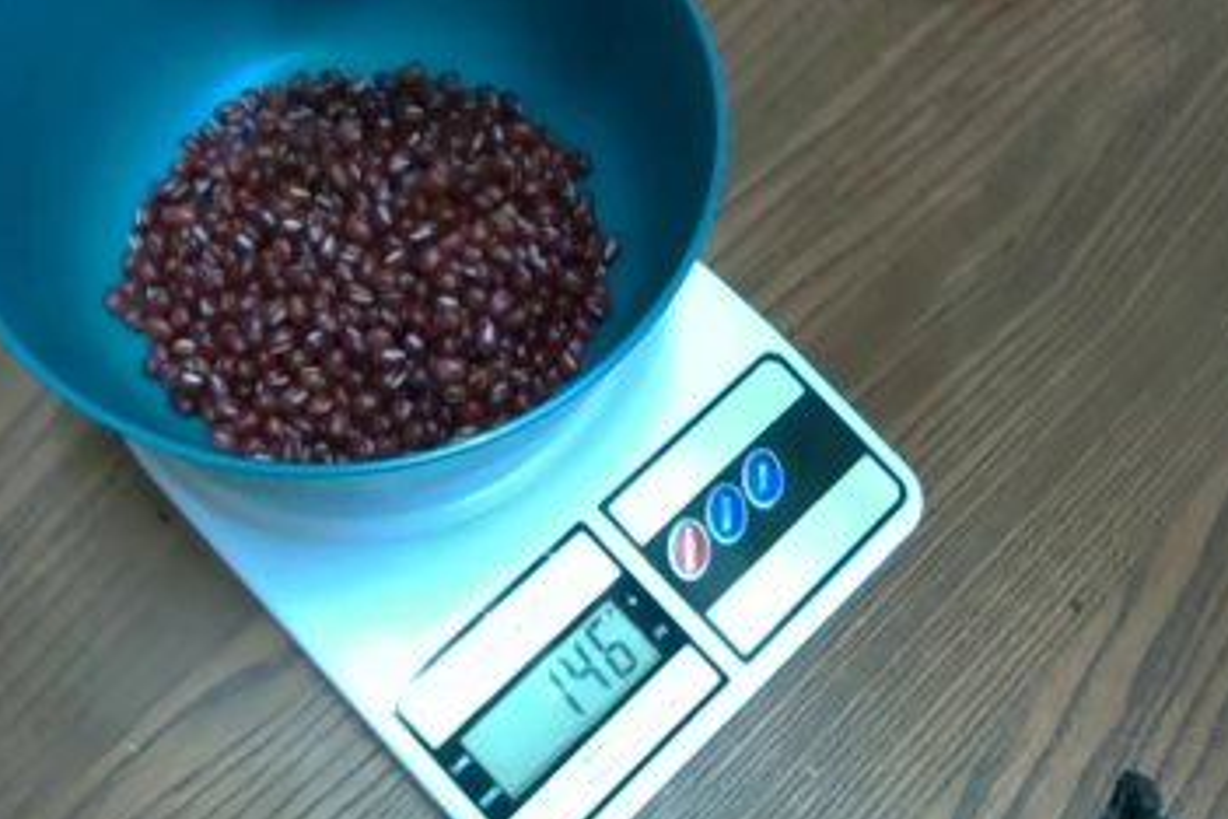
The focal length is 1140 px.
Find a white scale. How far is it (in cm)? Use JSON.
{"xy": [544, 638], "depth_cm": 29.0}
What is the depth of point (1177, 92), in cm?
37.9
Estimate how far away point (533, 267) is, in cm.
28.2
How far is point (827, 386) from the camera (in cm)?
31.6
